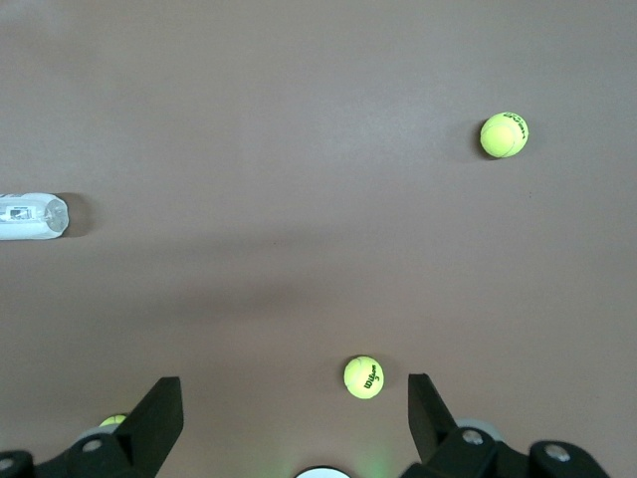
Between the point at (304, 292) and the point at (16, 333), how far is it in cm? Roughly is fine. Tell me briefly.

It's about 54 cm.

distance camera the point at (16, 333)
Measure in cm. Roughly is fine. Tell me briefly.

Looks like 70 cm.

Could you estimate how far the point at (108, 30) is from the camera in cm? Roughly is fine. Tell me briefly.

Looks like 61 cm.

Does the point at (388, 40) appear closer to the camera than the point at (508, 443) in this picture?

Yes.

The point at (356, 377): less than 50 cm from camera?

No.

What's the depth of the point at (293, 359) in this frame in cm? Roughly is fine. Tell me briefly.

Its depth is about 70 cm.

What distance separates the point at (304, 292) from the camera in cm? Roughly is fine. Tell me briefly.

68 cm, roughly.

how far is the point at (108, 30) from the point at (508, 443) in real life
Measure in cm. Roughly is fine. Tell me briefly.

About 100 cm apart.

